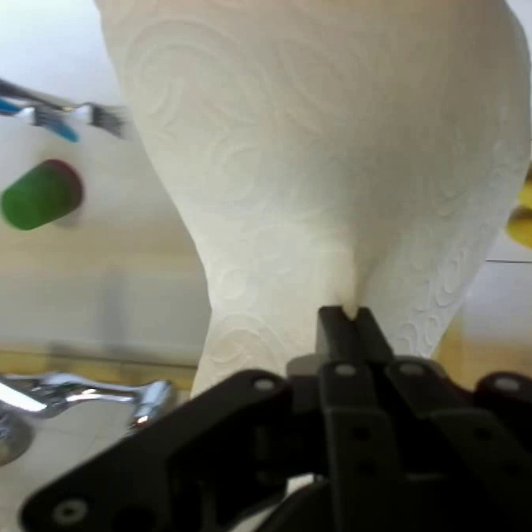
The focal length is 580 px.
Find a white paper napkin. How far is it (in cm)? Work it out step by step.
Position in the image: (312, 149)
Endpoints: (169, 194), (531, 132)
Size in the image = sqrt((531 - 169)^2 + (194 - 132)^2) = 367 px
Real size ≈ 11.0 cm
Distance from the camera = focal length * real size / size in the image = 580 * 11.0 / 367 = 17.4 cm
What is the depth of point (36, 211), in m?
0.734
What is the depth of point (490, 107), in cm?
16.5
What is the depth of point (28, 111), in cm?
75.3
